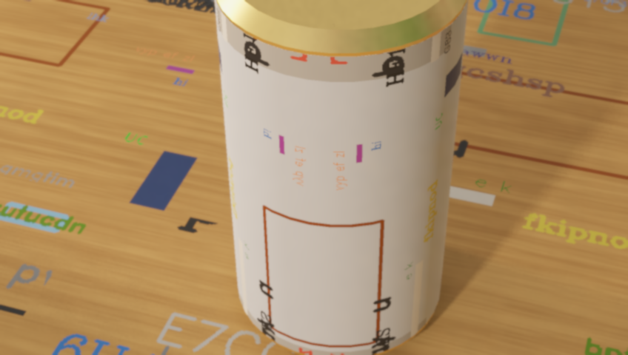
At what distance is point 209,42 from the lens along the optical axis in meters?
0.475

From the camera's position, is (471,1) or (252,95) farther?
(471,1)

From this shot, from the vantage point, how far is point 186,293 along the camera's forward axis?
36.5 cm

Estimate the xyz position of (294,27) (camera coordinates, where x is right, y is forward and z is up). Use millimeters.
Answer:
(-5, 265, 36)

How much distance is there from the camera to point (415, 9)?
270 mm

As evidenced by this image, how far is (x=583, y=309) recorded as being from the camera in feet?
1.176

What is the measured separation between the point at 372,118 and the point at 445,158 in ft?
0.126

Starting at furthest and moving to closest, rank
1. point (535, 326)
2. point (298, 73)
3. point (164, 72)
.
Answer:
point (164, 72)
point (535, 326)
point (298, 73)

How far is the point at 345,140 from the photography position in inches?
11.06

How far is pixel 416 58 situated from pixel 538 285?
0.414 ft

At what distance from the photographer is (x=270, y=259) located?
319 millimetres

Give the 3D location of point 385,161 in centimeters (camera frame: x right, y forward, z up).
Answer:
(1.9, 28.8, 0.4)

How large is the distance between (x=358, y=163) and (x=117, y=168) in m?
0.153

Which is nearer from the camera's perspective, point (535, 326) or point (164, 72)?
point (535, 326)

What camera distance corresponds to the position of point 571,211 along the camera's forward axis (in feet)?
1.290

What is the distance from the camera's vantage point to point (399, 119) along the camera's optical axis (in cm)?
28.0

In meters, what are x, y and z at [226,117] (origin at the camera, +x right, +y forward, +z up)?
(-0.024, 0.305, 0.016)

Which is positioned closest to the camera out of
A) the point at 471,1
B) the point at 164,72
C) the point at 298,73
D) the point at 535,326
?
the point at 298,73

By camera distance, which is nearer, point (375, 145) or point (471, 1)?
point (375, 145)

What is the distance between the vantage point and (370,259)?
31.1 centimetres

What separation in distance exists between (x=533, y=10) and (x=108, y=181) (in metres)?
0.206

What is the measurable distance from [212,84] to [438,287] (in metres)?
0.150

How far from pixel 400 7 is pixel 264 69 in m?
0.036
